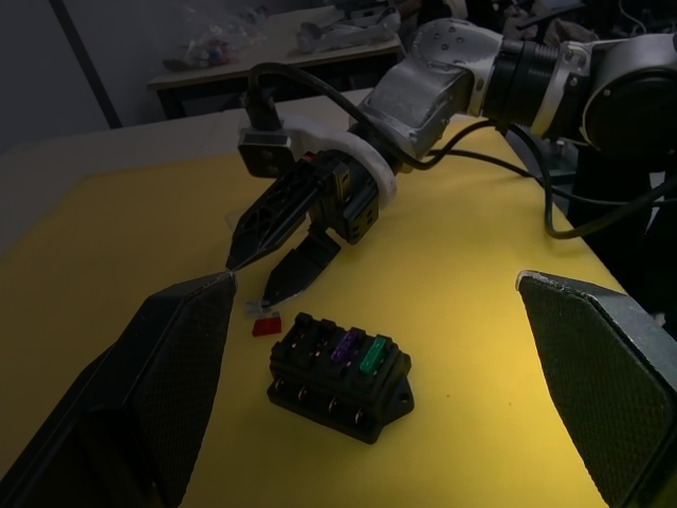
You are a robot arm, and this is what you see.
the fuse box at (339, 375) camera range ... 196 millimeters
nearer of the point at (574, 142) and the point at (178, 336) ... the point at (178, 336)
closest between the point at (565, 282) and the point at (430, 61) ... the point at (565, 282)
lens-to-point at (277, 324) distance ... 263 millimeters
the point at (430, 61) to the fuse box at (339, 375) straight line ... 222 millimeters
